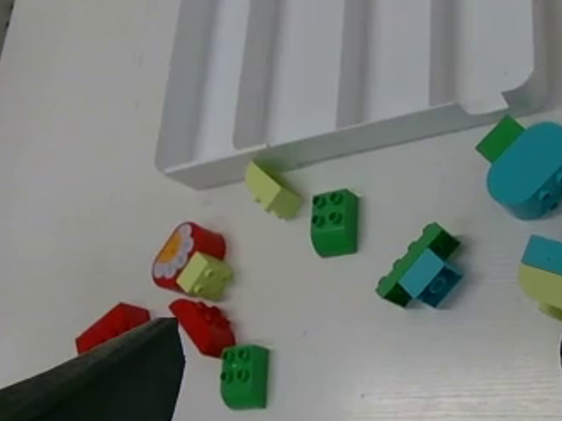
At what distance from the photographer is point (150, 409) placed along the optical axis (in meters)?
0.135

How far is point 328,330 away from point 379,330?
4.5 centimetres

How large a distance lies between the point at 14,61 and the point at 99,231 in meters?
0.360

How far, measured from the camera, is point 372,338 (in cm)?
48.0

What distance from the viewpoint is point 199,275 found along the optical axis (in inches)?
22.32

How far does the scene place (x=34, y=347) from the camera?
0.728m

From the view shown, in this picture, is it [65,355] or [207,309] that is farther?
[65,355]

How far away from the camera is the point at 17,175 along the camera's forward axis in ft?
2.815

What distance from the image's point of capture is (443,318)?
44.8 centimetres

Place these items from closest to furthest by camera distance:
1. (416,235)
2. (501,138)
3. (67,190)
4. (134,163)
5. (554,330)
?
1. (554,330)
2. (501,138)
3. (416,235)
4. (134,163)
5. (67,190)

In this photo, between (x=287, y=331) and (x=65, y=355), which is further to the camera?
(x=65, y=355)

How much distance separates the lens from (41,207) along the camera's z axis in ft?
2.637

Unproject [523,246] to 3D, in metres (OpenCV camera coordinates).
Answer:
(0.163, 0.024, 0.429)

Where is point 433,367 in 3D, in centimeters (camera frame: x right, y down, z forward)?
(10.4, 10.7, 44.1)

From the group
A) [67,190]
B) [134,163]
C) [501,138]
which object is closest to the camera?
[501,138]

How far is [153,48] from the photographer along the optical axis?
0.774 meters

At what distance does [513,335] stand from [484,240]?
7.1 centimetres

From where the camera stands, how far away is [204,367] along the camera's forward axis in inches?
22.53

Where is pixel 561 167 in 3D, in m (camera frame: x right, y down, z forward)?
(0.176, -0.028, 0.400)

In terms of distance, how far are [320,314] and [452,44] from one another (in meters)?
0.235

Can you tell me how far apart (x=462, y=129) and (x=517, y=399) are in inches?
7.97

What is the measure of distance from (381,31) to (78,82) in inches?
16.63

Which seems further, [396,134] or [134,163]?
[134,163]
